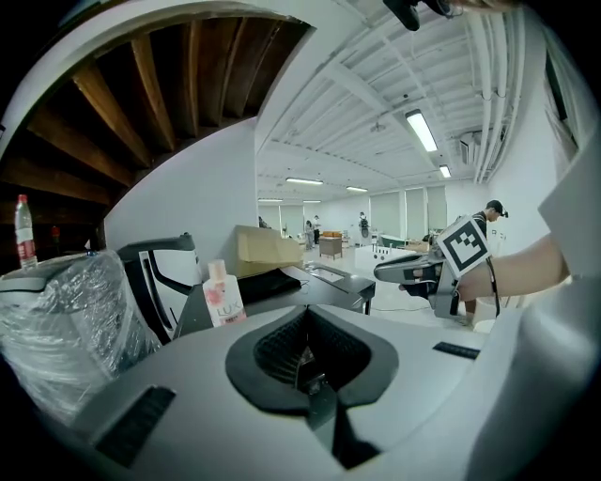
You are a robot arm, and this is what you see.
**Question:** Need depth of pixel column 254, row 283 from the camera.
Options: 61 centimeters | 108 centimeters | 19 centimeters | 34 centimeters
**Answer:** 61 centimeters

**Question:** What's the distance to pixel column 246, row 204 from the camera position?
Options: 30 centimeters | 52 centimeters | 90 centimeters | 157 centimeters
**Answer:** 157 centimeters

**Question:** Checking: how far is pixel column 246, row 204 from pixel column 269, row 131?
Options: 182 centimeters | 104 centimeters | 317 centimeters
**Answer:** 104 centimeters

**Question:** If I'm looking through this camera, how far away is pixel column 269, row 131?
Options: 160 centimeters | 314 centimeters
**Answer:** 160 centimeters

